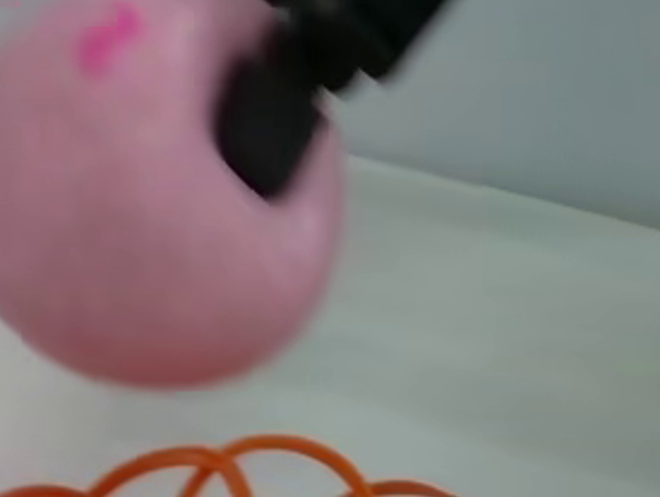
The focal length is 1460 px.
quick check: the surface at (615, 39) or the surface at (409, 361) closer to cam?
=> surface at (409, 361)
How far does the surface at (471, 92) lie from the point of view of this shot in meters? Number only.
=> 0.785
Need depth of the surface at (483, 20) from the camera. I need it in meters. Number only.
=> 0.773
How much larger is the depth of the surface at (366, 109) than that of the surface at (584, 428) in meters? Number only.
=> 0.335
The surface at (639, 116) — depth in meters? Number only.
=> 0.764
